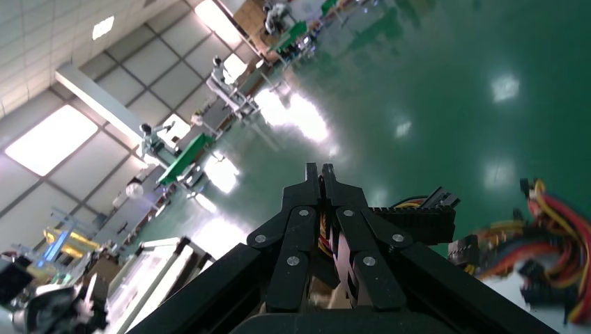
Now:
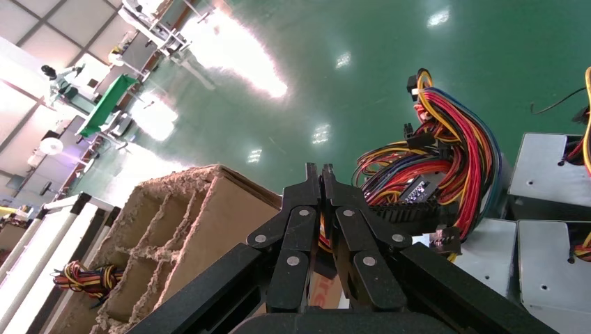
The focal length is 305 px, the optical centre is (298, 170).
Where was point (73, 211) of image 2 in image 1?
[176, 252]
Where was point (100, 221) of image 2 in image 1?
[194, 263]
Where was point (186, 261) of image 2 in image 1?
[337, 299]
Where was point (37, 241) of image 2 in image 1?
[137, 275]
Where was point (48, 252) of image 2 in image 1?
[153, 285]
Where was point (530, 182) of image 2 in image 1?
out of view
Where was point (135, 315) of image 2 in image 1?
out of view
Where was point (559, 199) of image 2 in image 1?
out of view
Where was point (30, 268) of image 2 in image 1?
[129, 298]
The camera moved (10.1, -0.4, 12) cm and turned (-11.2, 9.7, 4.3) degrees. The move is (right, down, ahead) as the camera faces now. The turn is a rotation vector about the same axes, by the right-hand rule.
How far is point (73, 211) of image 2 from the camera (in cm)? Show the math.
Match in image 1: (176, 252)
Lens distortion: small
Corrected for the turn = (176, 252) rotated by (11.2, -9.7, -4.3) degrees = (122, 206)
Parallax in x = 122 − 73 = 49 px
Pixels from centre = 122 − 298 = -176 px
Depth = (focal length × move right − pixels from centre × move ahead) ÷ parallax = (305 × 10.1 − (-176) × 12) ÷ 49 = (3080.5 − (-2112)) ÷ 49 = 5192.5 ÷ 49 = 106.0 cm
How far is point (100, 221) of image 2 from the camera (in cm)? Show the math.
Match in image 1: (194, 263)
Lens distortion: small
Corrected for the turn = (194, 263) rotated by (11.2, -9.7, -4.3) degrees = (144, 215)
Parallax in x = 144 − 100 = 44 px
Pixels from centre = 144 − 298 = -154 px
Depth = (focal length × move right − pixels from centre × move ahead) ÷ parallax = (305 × 10.1 − (-154) × 12) ÷ 44 = (3080.5 − (-1848)) ÷ 44 = 4928.5 ÷ 44 = 112.0 cm
